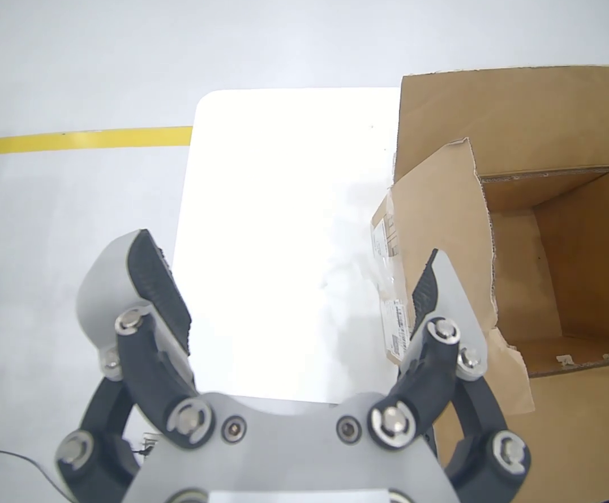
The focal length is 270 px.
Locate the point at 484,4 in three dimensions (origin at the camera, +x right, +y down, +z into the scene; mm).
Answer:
(931, -1265, 1259)

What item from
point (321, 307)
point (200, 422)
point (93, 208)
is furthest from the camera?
point (93, 208)

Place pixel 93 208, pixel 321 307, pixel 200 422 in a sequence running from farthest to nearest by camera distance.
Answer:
pixel 93 208
pixel 321 307
pixel 200 422

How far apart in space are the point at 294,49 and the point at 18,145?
4.910 ft

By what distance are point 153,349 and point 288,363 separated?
41.6cm

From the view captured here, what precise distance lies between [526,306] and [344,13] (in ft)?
5.05

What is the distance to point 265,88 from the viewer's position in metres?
1.22

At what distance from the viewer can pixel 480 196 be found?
220 mm

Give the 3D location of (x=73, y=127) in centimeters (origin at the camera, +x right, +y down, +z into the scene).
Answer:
(-115.9, -61.7, 123.1)

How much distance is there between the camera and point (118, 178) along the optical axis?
3.871 feet

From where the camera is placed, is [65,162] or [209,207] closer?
[209,207]

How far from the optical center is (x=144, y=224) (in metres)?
1.14

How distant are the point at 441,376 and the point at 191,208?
1.689ft

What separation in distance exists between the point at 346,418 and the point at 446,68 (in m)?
1.58

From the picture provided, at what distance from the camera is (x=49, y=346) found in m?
1.07

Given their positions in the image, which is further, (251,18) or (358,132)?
(251,18)

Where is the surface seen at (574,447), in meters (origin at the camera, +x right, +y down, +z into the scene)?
(0.269, 0.196, 0.254)

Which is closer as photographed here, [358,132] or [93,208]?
[358,132]

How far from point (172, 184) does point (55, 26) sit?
139.3cm

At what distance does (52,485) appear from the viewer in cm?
99.1

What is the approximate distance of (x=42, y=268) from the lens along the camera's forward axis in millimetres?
1127

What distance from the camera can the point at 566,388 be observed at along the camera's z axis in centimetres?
27.4

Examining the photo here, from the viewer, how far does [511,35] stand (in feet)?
4.02
